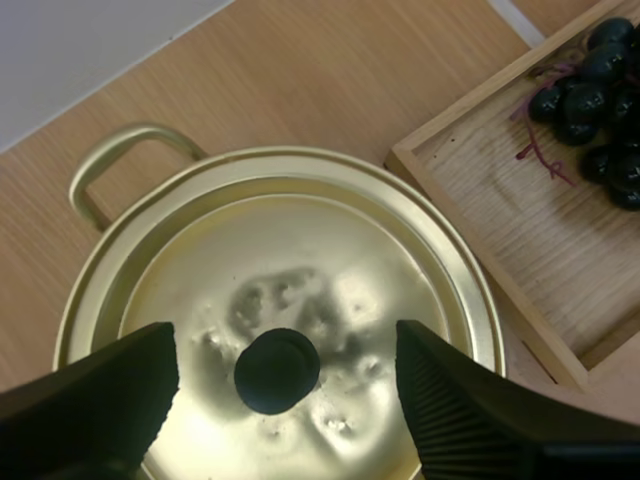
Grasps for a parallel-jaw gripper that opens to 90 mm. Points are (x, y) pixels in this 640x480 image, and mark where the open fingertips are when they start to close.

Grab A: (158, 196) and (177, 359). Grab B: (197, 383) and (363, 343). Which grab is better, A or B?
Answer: B

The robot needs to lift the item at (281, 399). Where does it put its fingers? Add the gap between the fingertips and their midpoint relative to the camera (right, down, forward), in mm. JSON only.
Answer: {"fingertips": [[221, 334], [345, 393]], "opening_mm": 50, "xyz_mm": [-16, 46, 142]}

